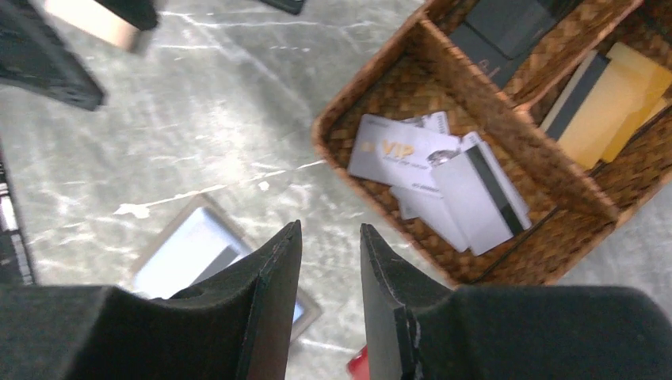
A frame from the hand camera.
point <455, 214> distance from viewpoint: 298 mm
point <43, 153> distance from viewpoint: 337 mm
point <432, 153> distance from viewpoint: 295 mm
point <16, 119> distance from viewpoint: 338 mm
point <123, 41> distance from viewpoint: 304 mm
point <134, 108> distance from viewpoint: 325 mm
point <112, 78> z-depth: 325 mm
